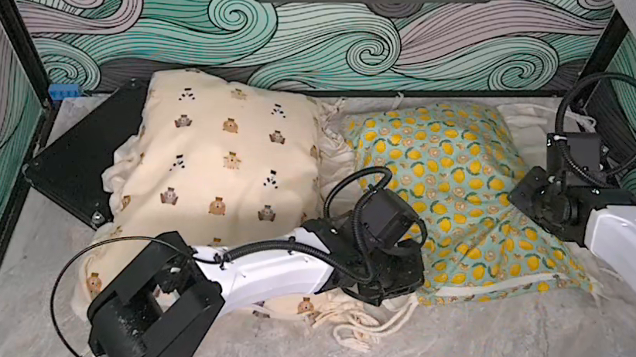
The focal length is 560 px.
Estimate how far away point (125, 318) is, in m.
0.511
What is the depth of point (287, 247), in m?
0.610
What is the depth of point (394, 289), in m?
0.783
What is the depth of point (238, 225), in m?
0.933
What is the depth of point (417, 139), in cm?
102.0
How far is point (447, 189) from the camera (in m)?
0.972
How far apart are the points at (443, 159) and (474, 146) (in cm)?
5.9
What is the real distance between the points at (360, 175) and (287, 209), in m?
0.188
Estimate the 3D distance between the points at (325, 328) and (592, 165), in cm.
46.3
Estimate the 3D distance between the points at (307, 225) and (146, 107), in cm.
48.7
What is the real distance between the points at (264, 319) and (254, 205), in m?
0.184
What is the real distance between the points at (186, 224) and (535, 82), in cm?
84.8
